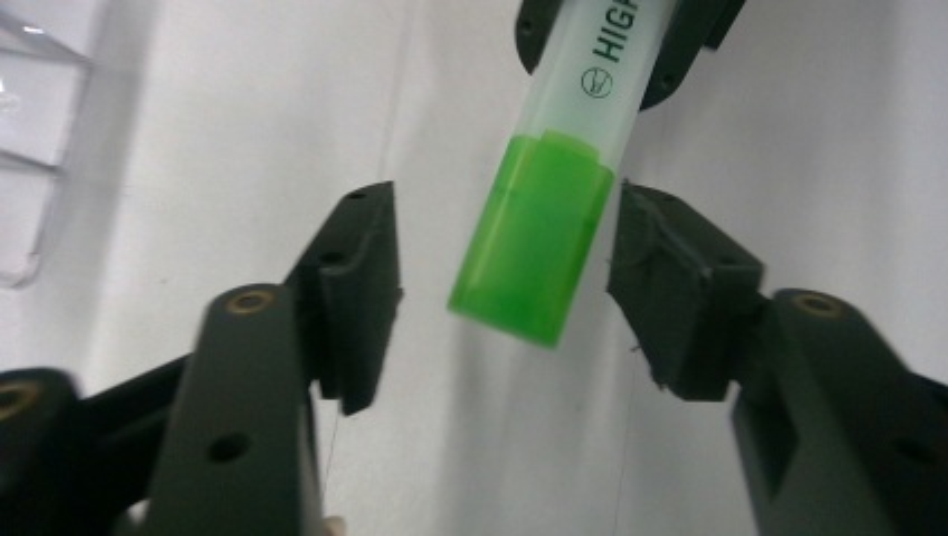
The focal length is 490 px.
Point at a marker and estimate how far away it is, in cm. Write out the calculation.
Pixel: (528, 251)
Edges: (513, 139), (614, 174)
Apparent size = √((614 − 513)² + (174 − 139)²) = 107 px
Real size ≈ 2.3 cm
Distance = focal length × real size / apparent size = 490 × 2.3 / 107 = 10.5 cm
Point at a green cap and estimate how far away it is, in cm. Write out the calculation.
Pixel: (517, 278)
Edges: (501, 327), (571, 138)
Apparent size = √((571 − 501)² + (327 − 138)²) = 202 px
Real size ≈ 4.2 cm
Distance = focal length × real size / apparent size = 490 × 4.2 / 202 = 10.2 cm
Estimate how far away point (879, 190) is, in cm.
15.5
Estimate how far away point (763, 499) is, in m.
0.071
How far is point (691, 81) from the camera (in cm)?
16.3
